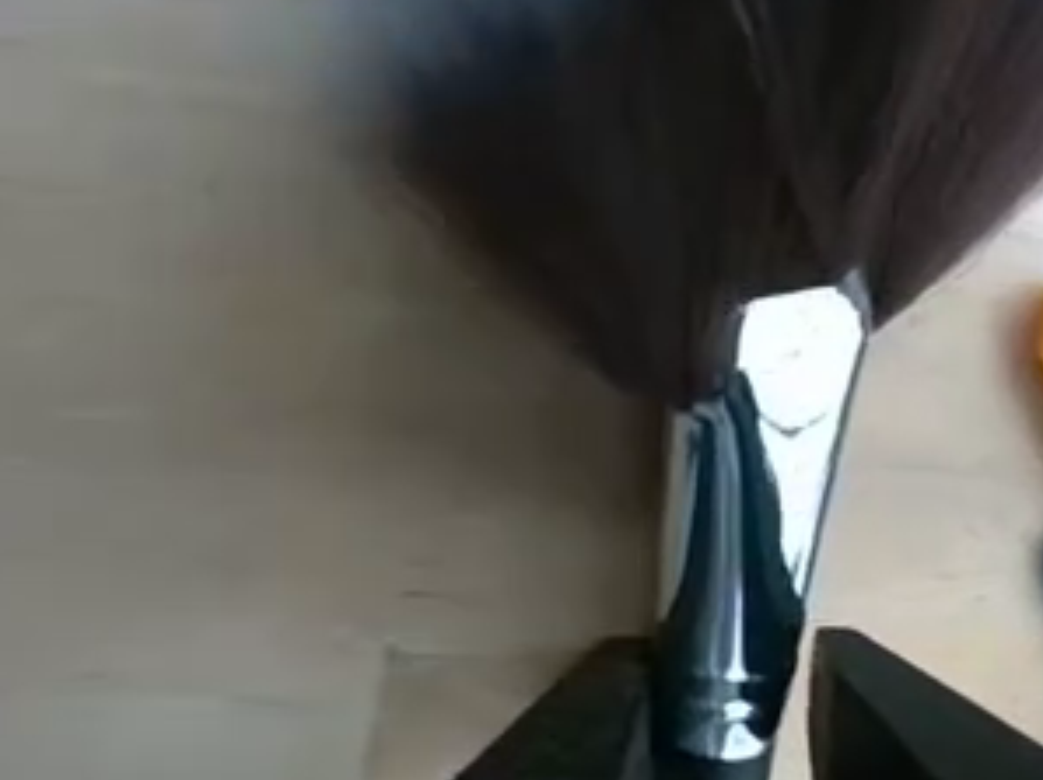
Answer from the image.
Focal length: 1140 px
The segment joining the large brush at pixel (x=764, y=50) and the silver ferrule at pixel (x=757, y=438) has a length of 2.8 cm.
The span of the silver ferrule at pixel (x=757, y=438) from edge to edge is 1.3 cm.
